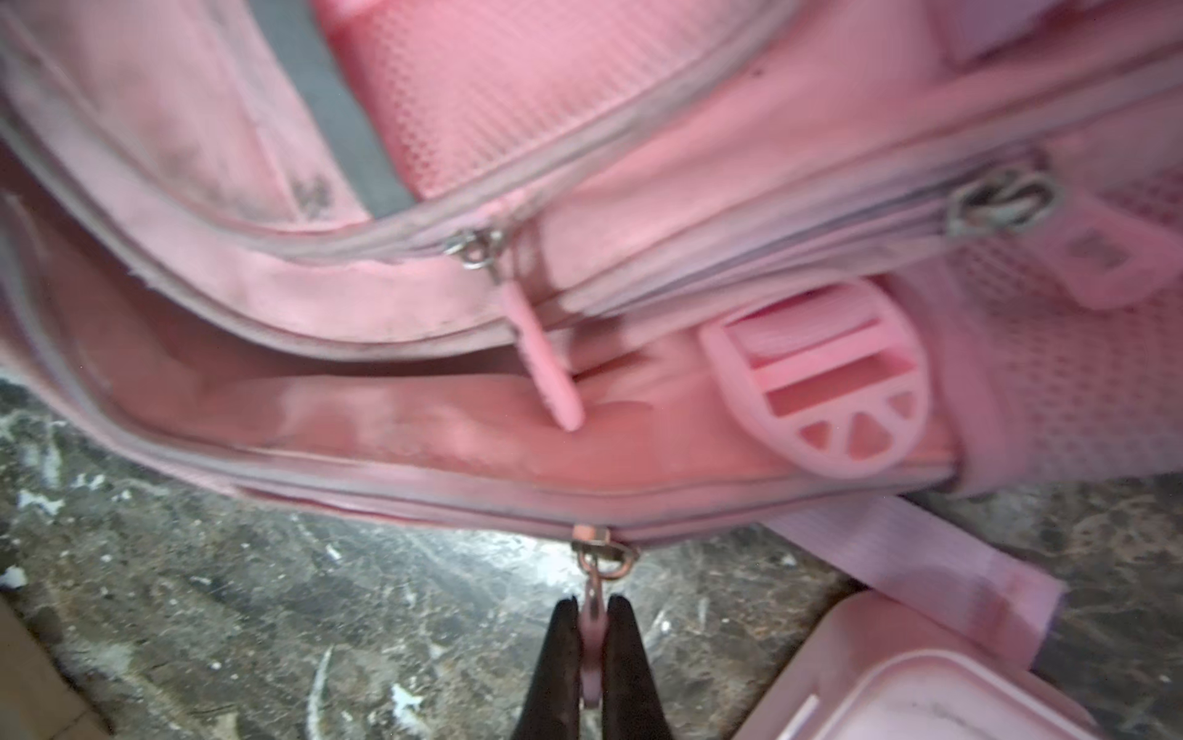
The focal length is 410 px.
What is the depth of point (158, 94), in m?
0.070
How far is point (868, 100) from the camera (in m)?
0.063
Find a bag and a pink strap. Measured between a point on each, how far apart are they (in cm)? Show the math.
Bag: pixel (811, 235), depth ~ 6.9 cm
Pink strap: pixel (979, 592), depth ~ 12.6 cm
Difference in the image plane ~ 11.7 cm
Depth difference = 12.6 - 6.9 = 5.7 cm
Total distance = sqrt(difference in the image plane**2 + depth difference**2) = sqrt(11.7**2 + 5.7**2) = 13.0 cm
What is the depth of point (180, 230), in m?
0.080
